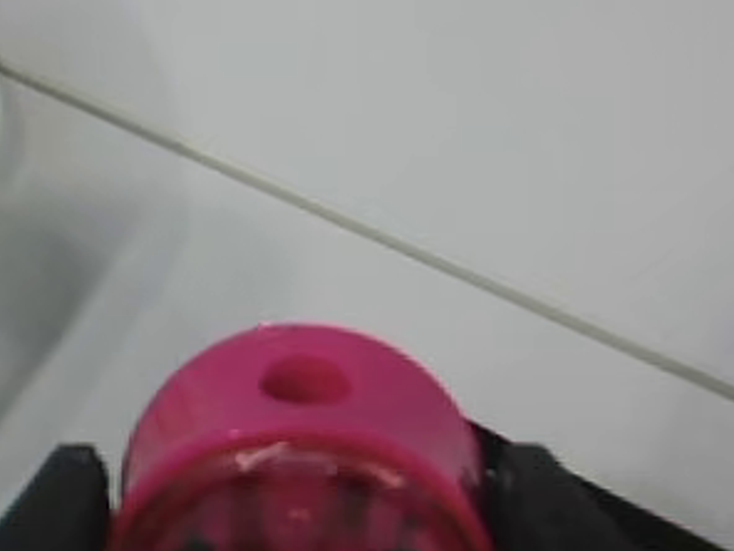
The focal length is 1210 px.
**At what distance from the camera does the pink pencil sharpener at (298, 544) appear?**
108 mm

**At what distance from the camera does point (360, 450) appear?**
105 mm

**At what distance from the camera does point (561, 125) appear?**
346 mm

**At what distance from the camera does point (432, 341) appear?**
300 mm

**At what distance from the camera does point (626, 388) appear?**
301 mm

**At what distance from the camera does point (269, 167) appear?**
323 mm

